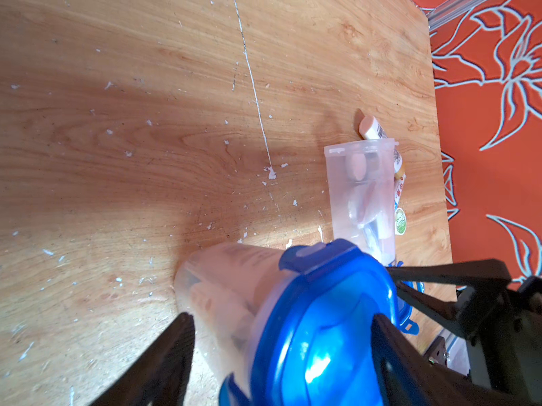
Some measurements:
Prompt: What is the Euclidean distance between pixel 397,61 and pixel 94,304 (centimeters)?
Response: ~57.1 centimetres

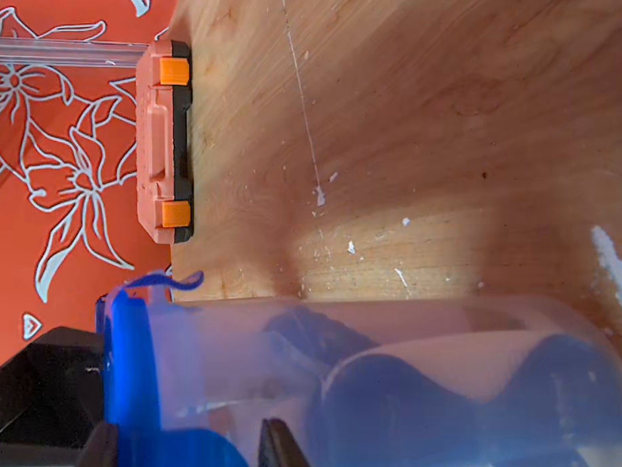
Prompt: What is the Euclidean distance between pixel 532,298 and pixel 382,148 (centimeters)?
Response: ~10.1 centimetres

